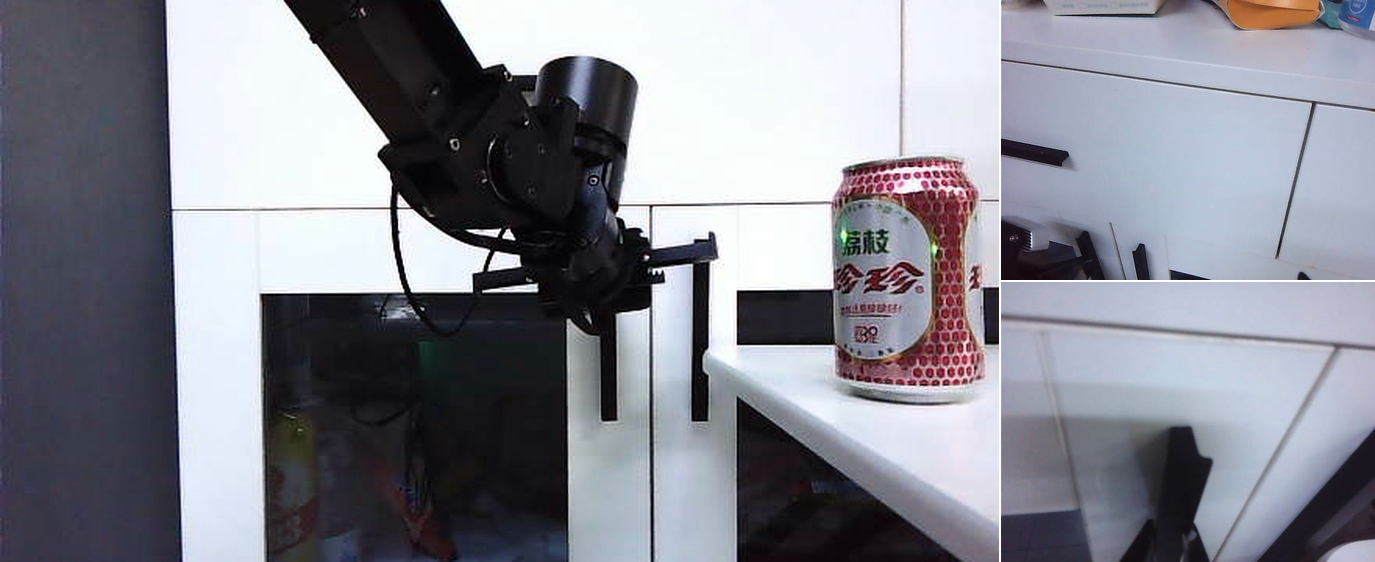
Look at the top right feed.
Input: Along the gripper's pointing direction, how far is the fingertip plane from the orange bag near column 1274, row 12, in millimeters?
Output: approx. 246 millimeters
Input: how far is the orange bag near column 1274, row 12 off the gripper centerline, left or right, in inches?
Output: 2.2 inches to the right
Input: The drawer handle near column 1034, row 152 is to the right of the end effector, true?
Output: no
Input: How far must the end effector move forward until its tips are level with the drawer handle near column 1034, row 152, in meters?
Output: approx. 0.195 meters
